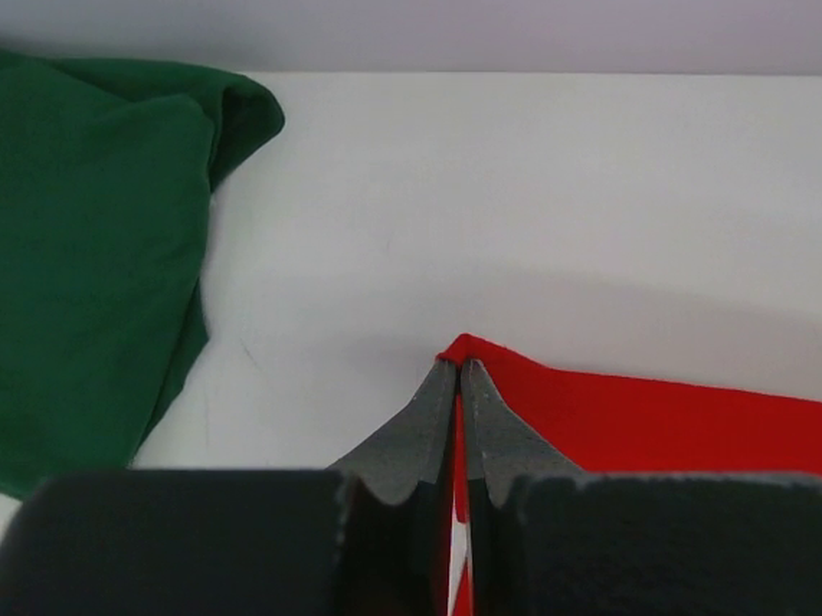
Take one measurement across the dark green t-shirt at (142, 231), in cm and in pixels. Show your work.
Physical size ≈ 20.9 cm
Endpoints: (142, 61), (142, 444)
Apparent size = 444 - 61 = 383 px
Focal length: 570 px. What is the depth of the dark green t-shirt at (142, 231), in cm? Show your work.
Distance = focal length × physical size / apparent size = 570 × 20.9 / 383 = 31.1 cm
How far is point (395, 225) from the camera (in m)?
0.310
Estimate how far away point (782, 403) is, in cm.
27.2
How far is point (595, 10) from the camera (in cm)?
28.1
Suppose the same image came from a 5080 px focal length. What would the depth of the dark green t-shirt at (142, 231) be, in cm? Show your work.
Distance = focal length × physical size / apparent size = 5080 × 20.9 / 383 = 277.2 cm
